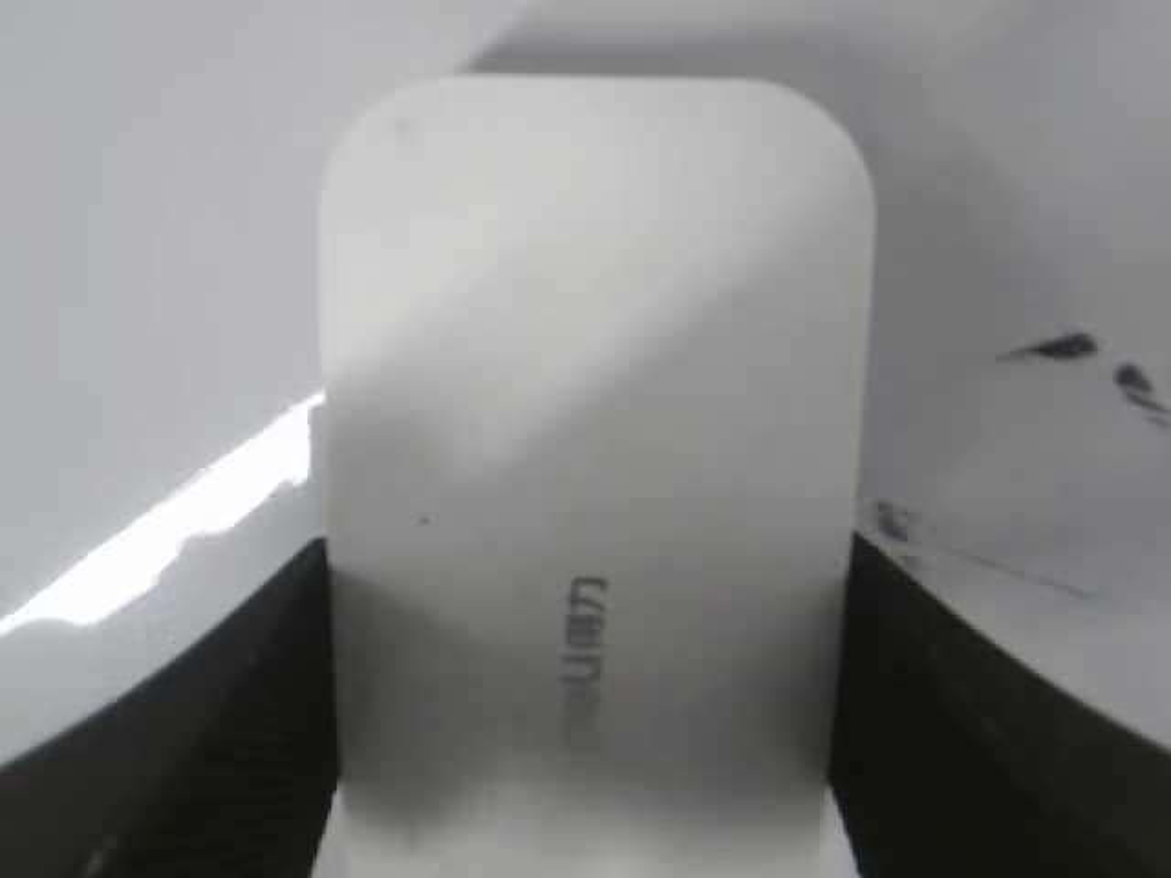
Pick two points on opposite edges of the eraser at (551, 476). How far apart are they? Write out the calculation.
Real size ~ 6.0 cm
Endpoints: (328, 476), (855, 476)
Size in the image = 855 - 328 = 527 px
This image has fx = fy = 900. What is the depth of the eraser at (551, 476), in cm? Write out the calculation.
Distance from the camera = focal length * real size / size in the image = 900 * 6.0 / 527 = 10.2 cm
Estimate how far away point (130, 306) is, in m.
0.145
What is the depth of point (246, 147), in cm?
13.8
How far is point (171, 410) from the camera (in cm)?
14.8
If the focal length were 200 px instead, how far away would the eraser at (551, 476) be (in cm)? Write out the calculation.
Distance from the camera = focal length * real size / size in the image = 200 * 6.0 / 527 = 2.3 cm
